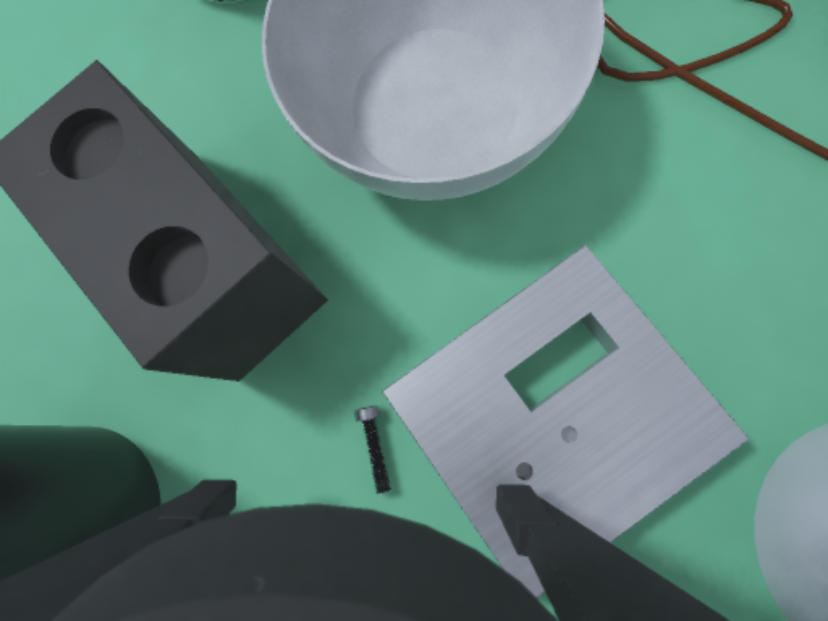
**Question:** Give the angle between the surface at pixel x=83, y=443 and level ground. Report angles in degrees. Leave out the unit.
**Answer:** 87

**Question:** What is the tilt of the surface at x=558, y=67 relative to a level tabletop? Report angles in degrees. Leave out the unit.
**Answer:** 58

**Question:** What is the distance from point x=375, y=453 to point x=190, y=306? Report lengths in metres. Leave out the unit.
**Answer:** 0.08

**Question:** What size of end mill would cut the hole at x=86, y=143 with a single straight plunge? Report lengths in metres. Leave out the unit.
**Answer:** 0.02

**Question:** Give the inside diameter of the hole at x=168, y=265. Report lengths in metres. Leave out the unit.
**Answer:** 0.02

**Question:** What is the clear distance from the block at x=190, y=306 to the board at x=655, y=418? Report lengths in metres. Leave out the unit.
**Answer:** 0.04

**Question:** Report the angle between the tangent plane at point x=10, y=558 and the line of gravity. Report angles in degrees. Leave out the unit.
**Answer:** 2

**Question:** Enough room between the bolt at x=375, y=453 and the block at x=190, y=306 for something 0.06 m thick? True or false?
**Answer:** False.

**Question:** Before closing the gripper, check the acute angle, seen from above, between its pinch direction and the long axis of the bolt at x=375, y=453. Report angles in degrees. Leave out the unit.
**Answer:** 75

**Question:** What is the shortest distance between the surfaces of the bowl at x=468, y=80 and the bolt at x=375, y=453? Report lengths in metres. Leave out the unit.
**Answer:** 0.07

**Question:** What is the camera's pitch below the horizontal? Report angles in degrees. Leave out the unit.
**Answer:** 78

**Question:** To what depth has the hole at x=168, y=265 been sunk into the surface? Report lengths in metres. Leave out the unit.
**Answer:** 0.01

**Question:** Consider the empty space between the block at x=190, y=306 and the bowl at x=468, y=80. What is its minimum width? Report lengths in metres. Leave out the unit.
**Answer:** 0.03

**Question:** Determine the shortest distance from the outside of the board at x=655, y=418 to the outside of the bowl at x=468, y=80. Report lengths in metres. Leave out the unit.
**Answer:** 0.03

